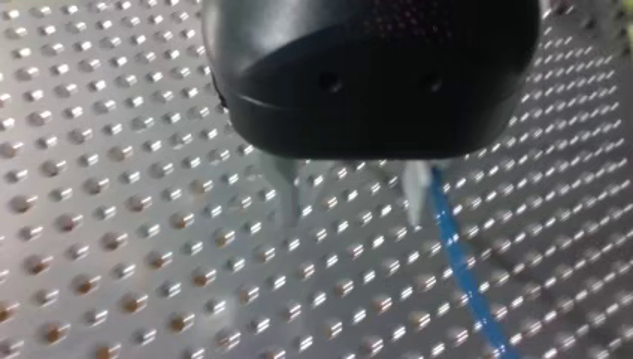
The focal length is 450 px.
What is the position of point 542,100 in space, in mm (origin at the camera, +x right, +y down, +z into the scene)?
(162, -68, 333)

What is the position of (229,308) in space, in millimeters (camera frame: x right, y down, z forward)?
(-39, 49, 193)

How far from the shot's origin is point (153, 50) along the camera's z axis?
25.2 cm

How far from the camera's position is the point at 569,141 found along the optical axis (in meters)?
0.318

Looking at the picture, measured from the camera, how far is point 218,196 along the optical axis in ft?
0.716

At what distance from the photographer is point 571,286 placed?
253 millimetres

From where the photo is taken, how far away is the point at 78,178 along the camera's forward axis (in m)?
0.202

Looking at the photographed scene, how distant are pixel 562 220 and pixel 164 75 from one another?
24.6cm

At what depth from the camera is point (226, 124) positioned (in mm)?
240

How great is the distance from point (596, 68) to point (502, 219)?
0.206 metres

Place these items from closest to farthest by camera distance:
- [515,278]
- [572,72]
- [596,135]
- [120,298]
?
1. [120,298]
2. [515,278]
3. [596,135]
4. [572,72]

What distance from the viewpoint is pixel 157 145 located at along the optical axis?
0.222m

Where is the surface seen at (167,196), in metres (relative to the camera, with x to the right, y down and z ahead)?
(-0.071, 0.001, 0.210)

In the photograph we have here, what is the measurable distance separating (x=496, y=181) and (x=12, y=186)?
0.252 meters

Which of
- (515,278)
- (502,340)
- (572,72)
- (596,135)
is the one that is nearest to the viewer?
(502,340)

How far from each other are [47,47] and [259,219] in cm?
14.2

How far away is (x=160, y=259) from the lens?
195 mm

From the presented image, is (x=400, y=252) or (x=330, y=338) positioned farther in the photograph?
(x=400, y=252)

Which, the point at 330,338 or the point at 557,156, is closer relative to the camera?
the point at 330,338

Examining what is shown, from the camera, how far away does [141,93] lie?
236mm

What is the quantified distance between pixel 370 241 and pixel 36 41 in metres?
0.200
